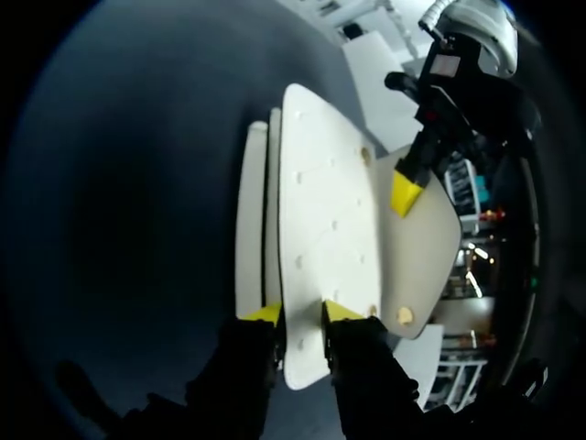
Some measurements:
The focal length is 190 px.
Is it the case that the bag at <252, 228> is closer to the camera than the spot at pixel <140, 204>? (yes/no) No.
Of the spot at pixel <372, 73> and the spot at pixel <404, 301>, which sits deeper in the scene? The spot at pixel <372, 73>.
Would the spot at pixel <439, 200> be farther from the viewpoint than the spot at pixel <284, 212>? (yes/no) Yes.
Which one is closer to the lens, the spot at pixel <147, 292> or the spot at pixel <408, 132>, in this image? The spot at pixel <147, 292>.
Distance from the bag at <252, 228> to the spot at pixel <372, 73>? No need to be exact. 0.51 m.
